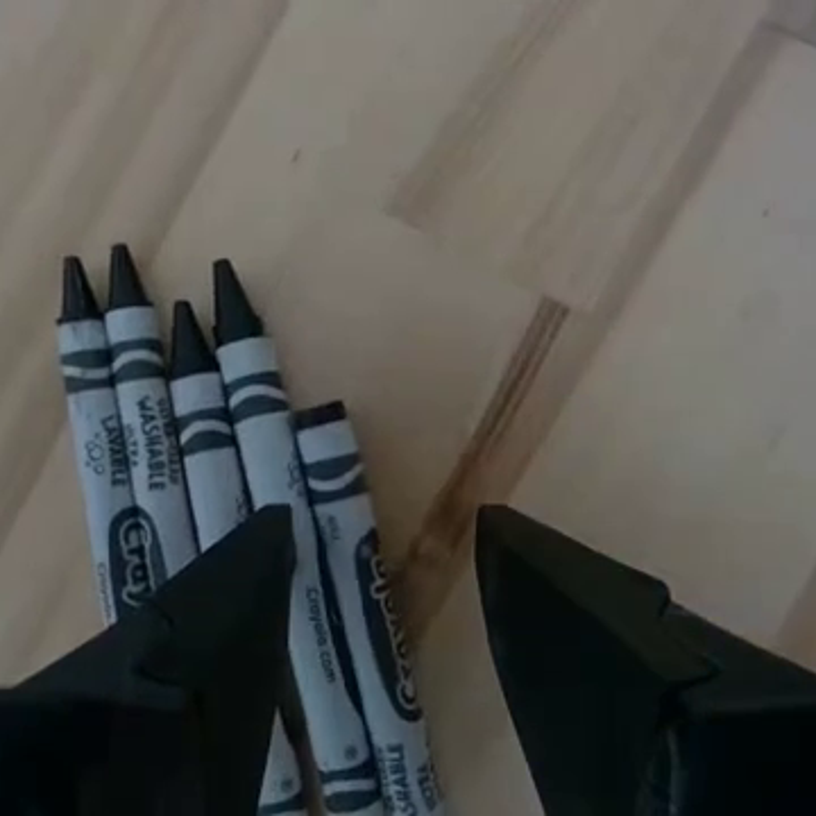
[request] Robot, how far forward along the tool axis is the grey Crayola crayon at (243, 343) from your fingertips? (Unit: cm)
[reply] 1.7 cm
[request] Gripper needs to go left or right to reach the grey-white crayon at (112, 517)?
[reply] left
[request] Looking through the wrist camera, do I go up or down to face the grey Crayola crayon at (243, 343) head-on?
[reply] up
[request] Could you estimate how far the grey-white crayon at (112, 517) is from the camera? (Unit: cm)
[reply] 11.9 cm
